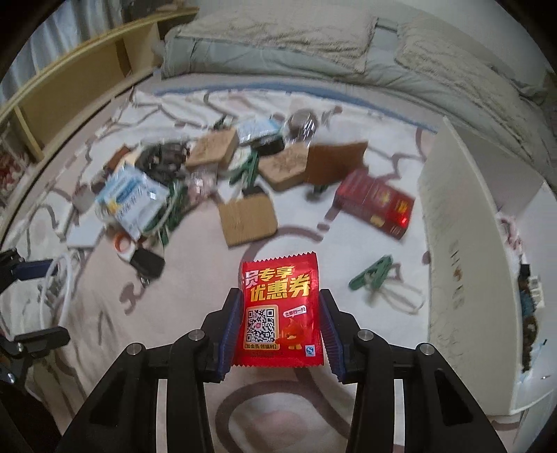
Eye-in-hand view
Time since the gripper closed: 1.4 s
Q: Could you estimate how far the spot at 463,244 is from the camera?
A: 0.137 m
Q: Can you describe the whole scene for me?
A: A black gripper is holding a small red packet above a bed covered with a pale patterned sheet. A jumble of small items, including wooden-looking blocks and a dark red box, is spread out behind it. A large pale open container stands on the right.
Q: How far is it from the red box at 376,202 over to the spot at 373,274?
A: 0.079 m
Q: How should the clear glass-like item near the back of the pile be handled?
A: Gently, since it may be breakable
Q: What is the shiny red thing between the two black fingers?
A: A small red packet
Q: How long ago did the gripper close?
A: The gripper closed 1.4 s ago.
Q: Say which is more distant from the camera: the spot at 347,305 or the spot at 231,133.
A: the spot at 231,133
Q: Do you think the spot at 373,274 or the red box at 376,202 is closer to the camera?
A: the spot at 373,274
